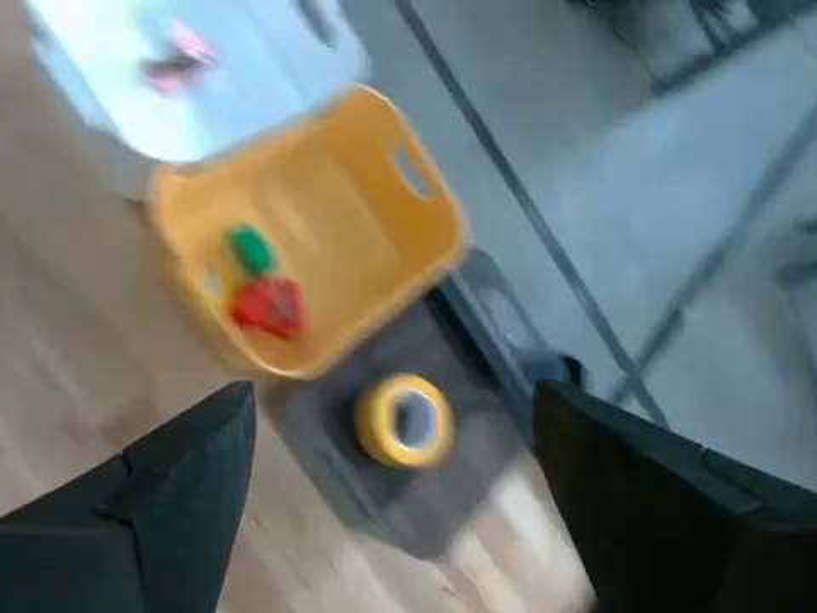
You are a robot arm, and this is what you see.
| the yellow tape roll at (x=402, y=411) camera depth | 15 inches. |
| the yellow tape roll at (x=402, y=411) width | 3 inches. |
